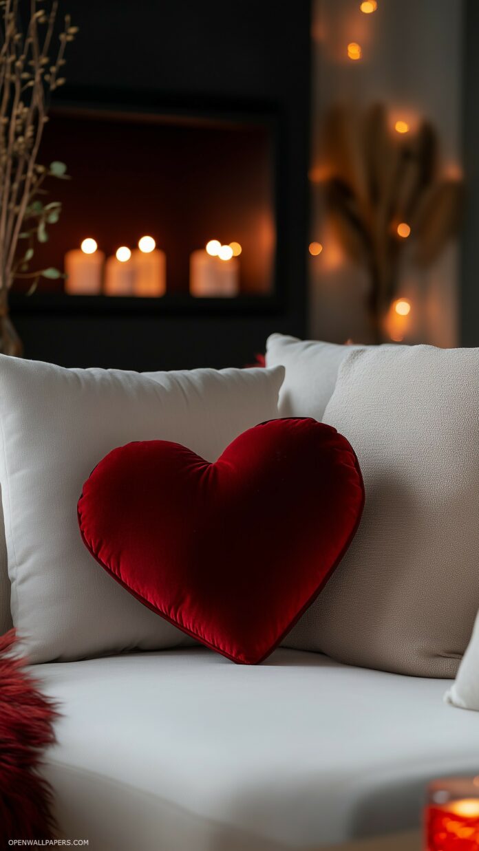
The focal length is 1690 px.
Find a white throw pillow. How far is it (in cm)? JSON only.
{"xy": [305, 373], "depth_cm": 268.8}
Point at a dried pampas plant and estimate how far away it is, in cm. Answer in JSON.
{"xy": [386, 197], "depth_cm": 465.6}
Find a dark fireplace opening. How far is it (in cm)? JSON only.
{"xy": [163, 190], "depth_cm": 449.4}
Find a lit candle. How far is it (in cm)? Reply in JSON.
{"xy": [148, 268], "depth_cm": 433.4}
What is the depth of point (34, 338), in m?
4.086
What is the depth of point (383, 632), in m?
2.452
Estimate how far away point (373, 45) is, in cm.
471.4
